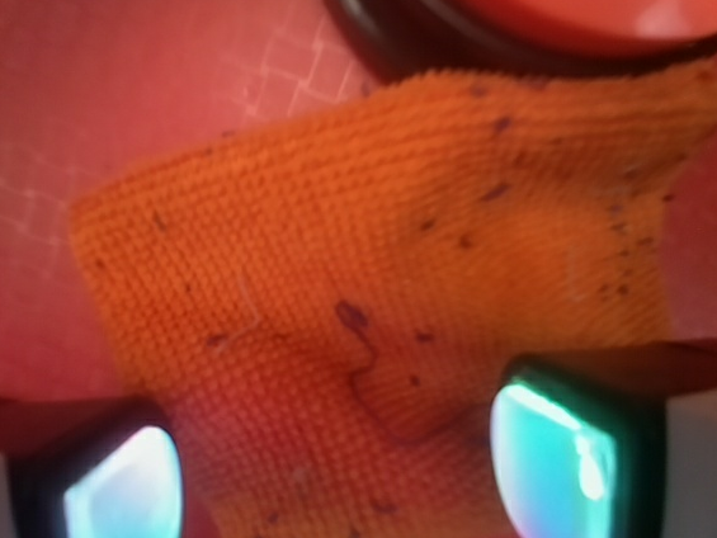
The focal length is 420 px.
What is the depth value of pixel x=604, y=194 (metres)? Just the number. 0.075
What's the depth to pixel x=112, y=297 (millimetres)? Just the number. 67
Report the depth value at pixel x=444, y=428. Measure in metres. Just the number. 0.076
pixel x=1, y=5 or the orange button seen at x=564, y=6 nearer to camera orange button seen at x=564, y=6
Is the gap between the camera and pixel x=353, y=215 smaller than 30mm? No.
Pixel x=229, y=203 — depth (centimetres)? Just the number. 6.5
